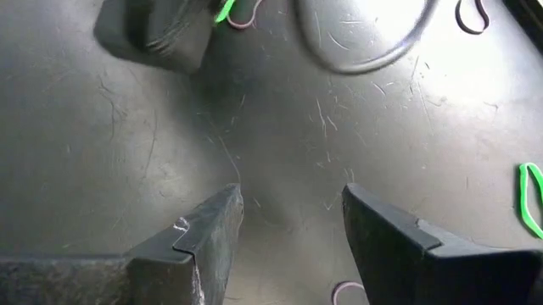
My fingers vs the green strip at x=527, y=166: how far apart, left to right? Right 25.9 cm.
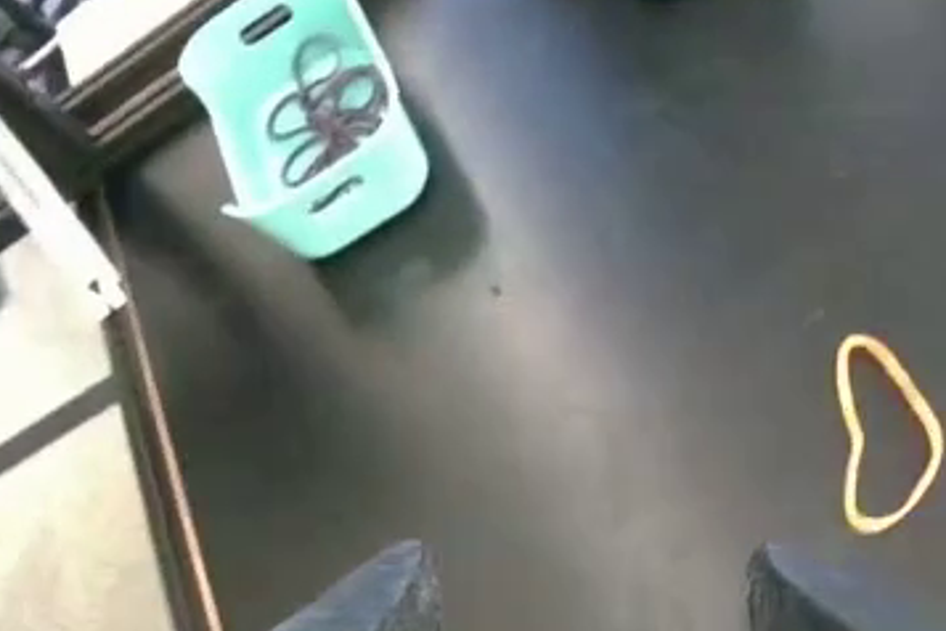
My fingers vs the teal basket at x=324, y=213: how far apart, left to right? Left 11.1 cm.
